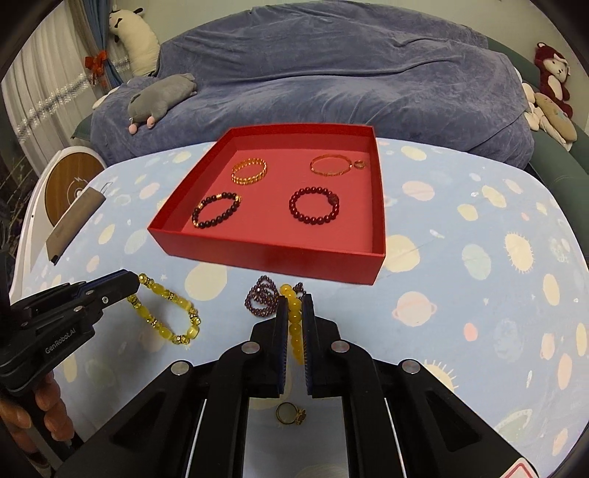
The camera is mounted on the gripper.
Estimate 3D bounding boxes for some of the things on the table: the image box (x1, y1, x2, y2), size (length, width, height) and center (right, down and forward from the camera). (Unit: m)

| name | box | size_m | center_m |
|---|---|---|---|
| red box | [148, 124, 385, 285] | [0.251, 0.248, 0.050] | [-0.021, -0.077, 0.280] |

